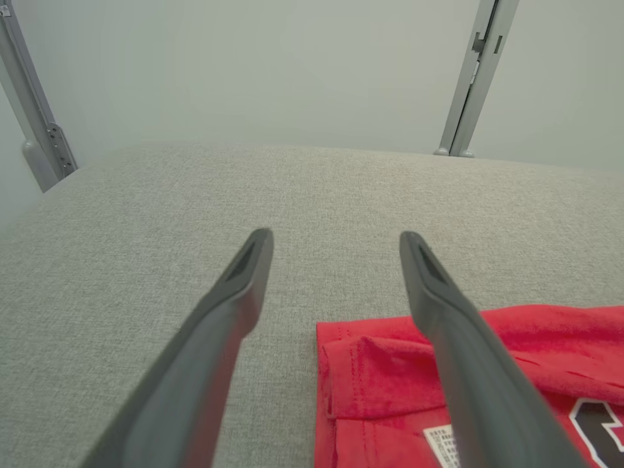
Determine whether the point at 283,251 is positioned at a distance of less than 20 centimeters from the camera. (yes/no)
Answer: no
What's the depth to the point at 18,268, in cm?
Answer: 25.1 centimeters
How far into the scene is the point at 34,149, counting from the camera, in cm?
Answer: 69.9 centimeters
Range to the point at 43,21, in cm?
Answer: 65.4 centimeters
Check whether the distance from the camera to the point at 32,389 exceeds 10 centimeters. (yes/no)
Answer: yes
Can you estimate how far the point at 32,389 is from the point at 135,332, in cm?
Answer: 5.8 centimeters
